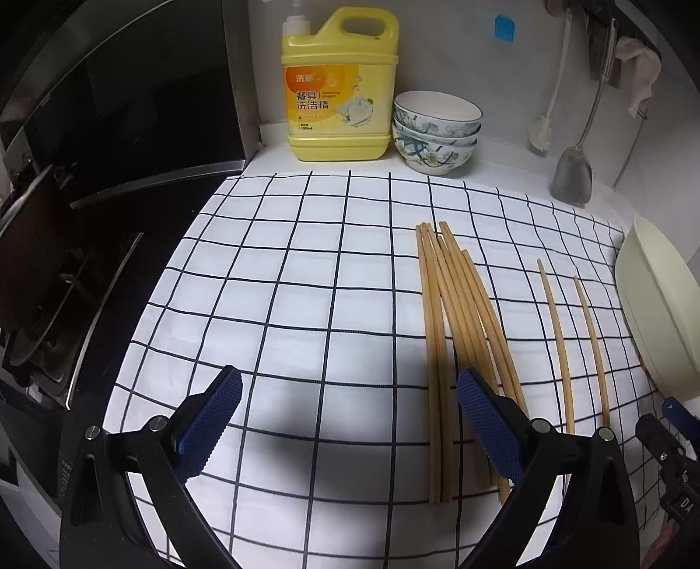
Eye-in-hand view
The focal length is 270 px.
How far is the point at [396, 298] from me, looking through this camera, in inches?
8 inches
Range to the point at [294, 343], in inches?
7 inches
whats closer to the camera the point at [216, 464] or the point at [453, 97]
the point at [216, 464]
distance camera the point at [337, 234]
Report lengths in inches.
10 inches
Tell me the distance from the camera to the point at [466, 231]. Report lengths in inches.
10 inches
